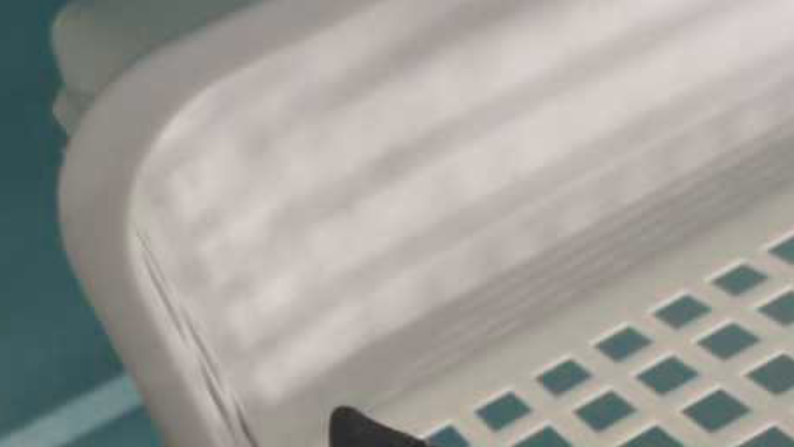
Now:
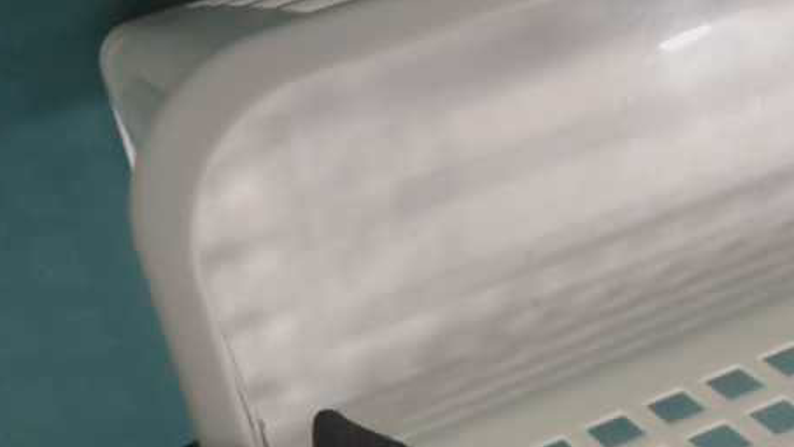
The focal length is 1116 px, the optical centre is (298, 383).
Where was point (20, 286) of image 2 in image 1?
[21, 212]
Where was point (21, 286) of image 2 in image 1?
[22, 211]
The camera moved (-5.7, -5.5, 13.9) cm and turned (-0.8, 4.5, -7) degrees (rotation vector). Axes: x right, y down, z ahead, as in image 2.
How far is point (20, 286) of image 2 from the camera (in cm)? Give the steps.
In image 1: (21, 212)
Lens distortion: small
With the camera's turn undone = (21, 212) rotated by (0.8, -4.5, 7) degrees = (-50, 153)
Parallax in y = 153 − 286 = -133 px
Pixels from centre = 153 − 383 = -230 px
Depth = (focal length × move down − pixels from centre × move ahead) ÷ parallax = (1116 × (-5.5) − (-230) × 13.9) ÷ (-133) = (-6138 − (-3197)) ÷ (-133) = -2941 ÷ (-133) = 22.1 cm
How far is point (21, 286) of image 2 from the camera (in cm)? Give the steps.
In image 1: (22, 211)
Lens distortion: small
With the camera's turn undone = (22, 211) rotated by (0.8, -4.5, 7) degrees = (-49, 152)
Parallax in y = 152 − 286 = -134 px
Pixels from centre = 152 − 383 = -231 px
Depth = (focal length × move down − pixels from centre × move ahead) ÷ parallax = (1116 × (-5.5) − (-231) × 13.9) ÷ (-134) = (-6138 − (-3210.9)) ÷ (-134) = -2927.1 ÷ (-134) = 21.8 cm
